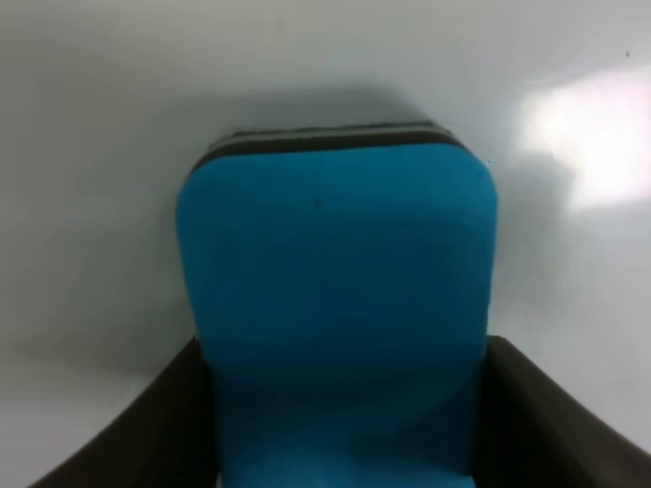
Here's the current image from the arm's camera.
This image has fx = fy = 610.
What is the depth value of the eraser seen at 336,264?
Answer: 10.9 cm
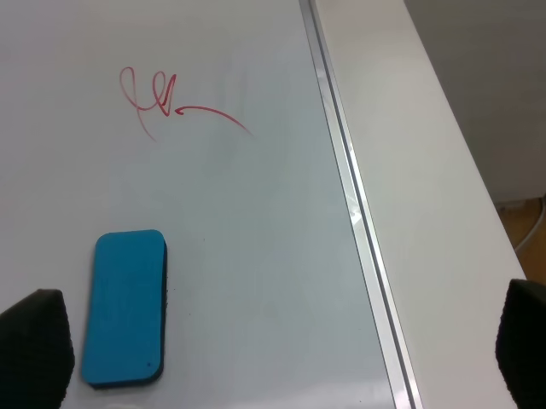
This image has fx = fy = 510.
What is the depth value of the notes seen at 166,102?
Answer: 53.0 cm
